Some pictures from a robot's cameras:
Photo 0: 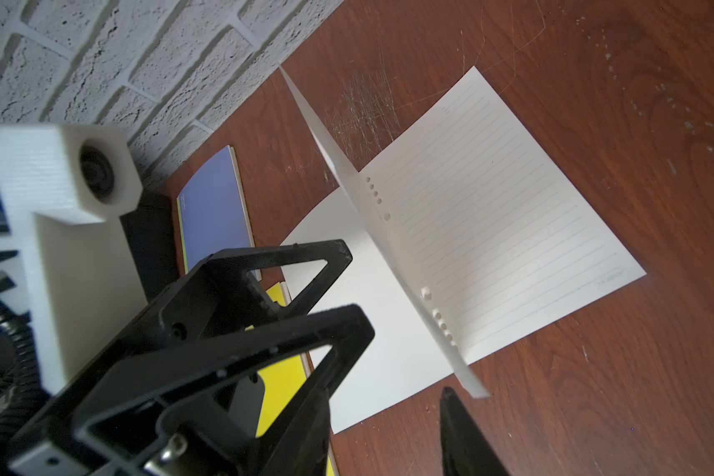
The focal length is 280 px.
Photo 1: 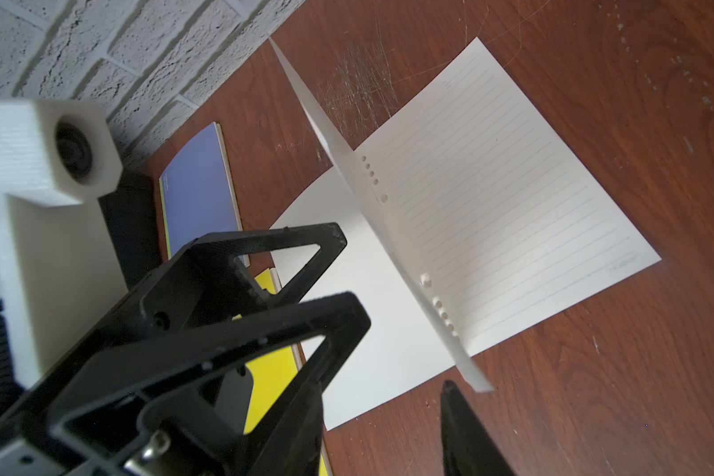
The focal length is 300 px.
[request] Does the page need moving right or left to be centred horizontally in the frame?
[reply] Left
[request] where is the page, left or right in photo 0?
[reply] Right
